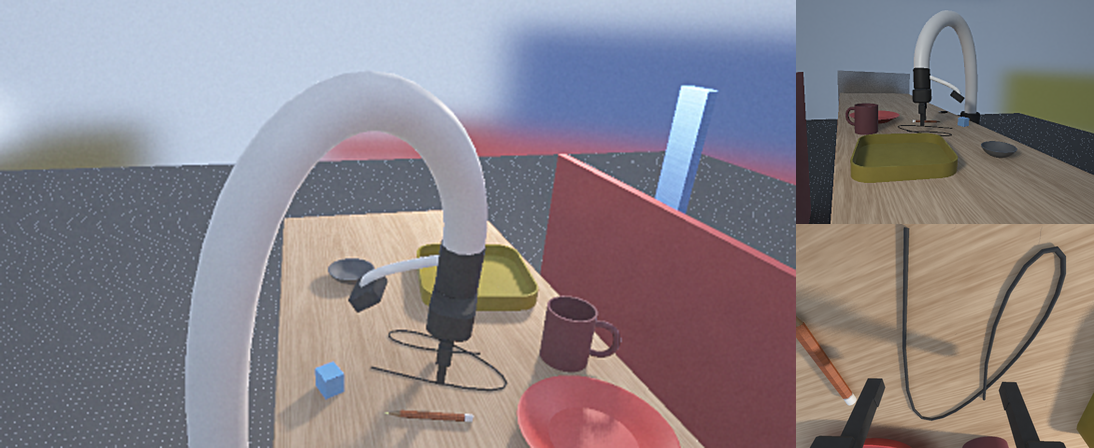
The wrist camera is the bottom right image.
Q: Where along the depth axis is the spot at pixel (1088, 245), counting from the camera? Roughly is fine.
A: 10 centimeters
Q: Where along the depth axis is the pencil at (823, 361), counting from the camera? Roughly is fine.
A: 13 centimeters
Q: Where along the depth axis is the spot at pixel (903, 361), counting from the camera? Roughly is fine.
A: 14 centimeters
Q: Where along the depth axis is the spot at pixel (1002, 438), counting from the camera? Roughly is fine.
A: 23 centimeters
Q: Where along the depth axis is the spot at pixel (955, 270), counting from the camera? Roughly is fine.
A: 10 centimeters
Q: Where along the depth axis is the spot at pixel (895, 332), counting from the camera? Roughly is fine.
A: 13 centimeters
